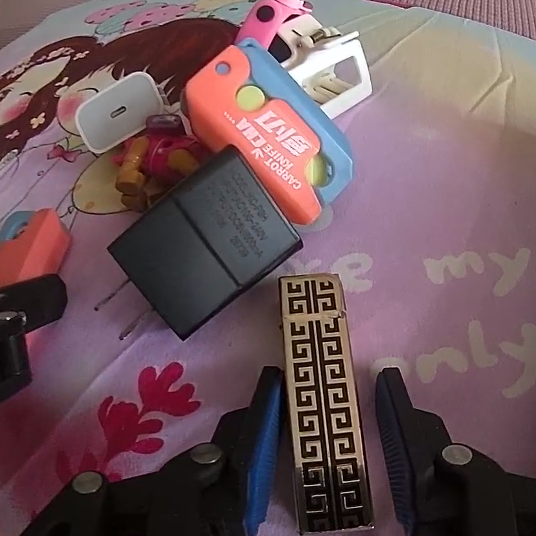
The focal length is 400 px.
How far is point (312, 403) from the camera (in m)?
0.107
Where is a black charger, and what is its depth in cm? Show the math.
Position in the image: (216, 235)
Opposite edges: (167, 194), (243, 292)
Size in pixels = sqrt((243 - 167)^2 + (292 - 194)^2) = 124 px
True size ≈ 3.8 cm
Depth = focal length * true size / size in pixels = 400 * 3.8 / 124 = 12.3 cm
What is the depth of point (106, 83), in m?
0.216
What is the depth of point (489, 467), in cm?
7.2
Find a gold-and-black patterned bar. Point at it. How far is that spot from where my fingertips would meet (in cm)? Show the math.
Where the fingertips would meet: pixel (329, 386), depth ≈ 12.9 cm
Gold-and-black patterned bar: pixel (331, 483), depth ≈ 9.6 cm
Forward = object depth - fingertip depth = 9.6 - 12.9 = -3.3 cm
Right of the fingertips ≈ 0.0 cm
Down from the fingertips ≈ 1.9 cm
Total distance = sqrt(forward^2 + right^2 + down^2) = sqrt((-3.3)^2 + 0.0^2 + 1.9^2) = 3.8 cm
